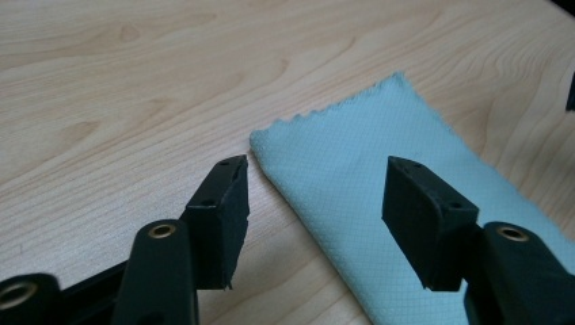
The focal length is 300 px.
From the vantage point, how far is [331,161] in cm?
16.2

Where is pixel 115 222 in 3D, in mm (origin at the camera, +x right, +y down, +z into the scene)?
(-73, 26, 125)

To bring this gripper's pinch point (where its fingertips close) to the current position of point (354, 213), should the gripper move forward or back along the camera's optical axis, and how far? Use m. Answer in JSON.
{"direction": "forward", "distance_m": 0.035}

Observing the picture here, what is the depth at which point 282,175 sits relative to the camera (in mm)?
150

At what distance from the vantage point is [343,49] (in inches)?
8.43

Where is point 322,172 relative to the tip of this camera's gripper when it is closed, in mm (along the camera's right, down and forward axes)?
(9, -2, 44)

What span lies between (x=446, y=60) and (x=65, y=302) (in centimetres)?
26.8

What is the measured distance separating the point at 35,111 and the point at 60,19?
7.0 centimetres

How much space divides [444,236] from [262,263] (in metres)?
0.085

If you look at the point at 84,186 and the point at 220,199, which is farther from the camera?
the point at 84,186

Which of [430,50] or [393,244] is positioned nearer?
[393,244]

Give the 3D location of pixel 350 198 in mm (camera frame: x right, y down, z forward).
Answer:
(33, 18, 153)

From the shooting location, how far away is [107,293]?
0.212 feet

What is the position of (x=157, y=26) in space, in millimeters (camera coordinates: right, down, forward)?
(-84, -88, 189)

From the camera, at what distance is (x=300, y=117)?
0.570 ft

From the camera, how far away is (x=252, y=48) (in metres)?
0.196

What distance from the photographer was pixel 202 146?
15.1 cm

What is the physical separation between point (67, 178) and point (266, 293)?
102 mm

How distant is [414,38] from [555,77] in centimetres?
13.1

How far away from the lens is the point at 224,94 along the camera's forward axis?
0.562ft

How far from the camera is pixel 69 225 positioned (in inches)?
4.76

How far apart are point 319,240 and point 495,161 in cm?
13.5

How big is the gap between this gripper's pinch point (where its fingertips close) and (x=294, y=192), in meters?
0.034

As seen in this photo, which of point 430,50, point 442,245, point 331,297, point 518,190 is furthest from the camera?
point 430,50

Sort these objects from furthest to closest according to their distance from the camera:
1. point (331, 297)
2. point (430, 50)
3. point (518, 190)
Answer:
point (430, 50)
point (518, 190)
point (331, 297)

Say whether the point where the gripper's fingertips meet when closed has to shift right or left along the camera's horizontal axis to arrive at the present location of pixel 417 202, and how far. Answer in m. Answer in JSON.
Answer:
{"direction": "right", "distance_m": 0.022}

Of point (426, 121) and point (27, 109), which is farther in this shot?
point (426, 121)
